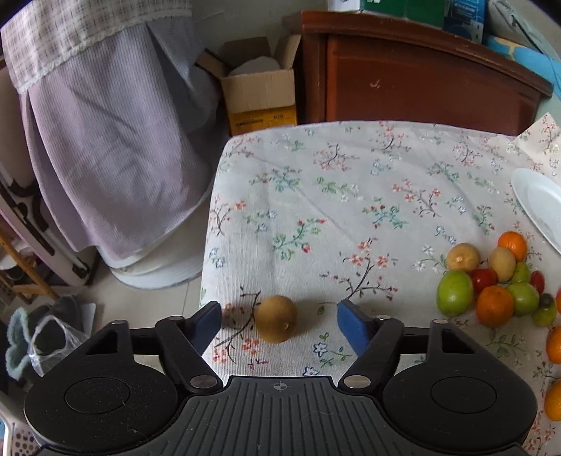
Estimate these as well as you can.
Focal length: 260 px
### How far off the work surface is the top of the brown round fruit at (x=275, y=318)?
25 mm

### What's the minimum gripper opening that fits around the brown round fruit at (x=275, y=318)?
25 mm

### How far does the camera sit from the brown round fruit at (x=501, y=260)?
161 mm

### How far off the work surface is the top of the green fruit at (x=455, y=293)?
26 mm

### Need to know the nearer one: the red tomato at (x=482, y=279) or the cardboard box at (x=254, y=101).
the red tomato

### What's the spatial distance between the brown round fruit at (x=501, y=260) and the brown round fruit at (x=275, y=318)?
189 mm

